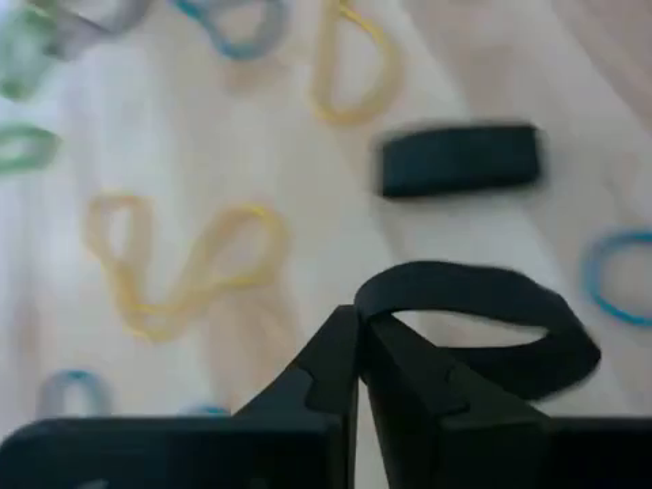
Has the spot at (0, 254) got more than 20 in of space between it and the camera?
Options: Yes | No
No
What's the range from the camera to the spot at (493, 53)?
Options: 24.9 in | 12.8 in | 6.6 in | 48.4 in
6.6 in
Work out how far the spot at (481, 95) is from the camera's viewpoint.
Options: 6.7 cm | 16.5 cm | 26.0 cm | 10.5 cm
16.5 cm
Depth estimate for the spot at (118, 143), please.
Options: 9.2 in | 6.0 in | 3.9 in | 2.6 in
9.2 in
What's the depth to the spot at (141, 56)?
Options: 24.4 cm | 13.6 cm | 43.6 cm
24.4 cm
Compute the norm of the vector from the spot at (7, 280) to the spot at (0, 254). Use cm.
1.9 cm.
